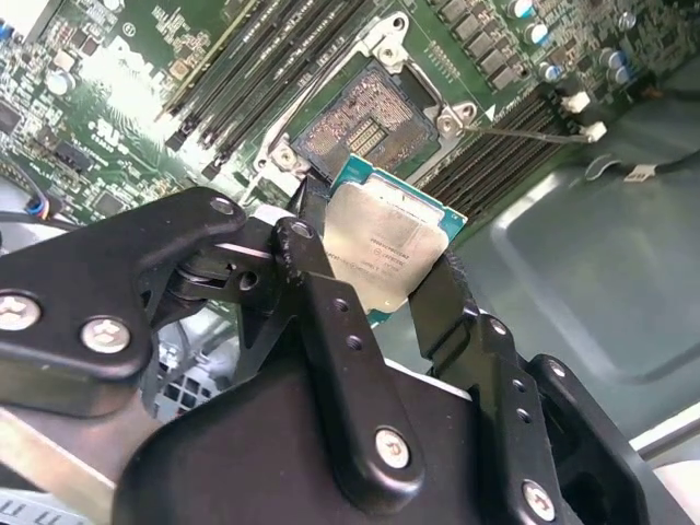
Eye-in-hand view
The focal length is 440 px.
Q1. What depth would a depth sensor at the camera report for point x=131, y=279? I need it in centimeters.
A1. Maybe 7.4 centimeters.

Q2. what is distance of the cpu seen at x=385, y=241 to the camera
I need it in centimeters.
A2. 14.6 centimeters, roughly.

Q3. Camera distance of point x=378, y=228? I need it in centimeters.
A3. About 14.3 centimeters from the camera.

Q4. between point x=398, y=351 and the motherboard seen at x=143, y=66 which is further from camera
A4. Point x=398, y=351 is the more distant one.

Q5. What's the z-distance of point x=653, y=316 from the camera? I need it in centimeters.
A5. 16.0 centimeters from the camera.

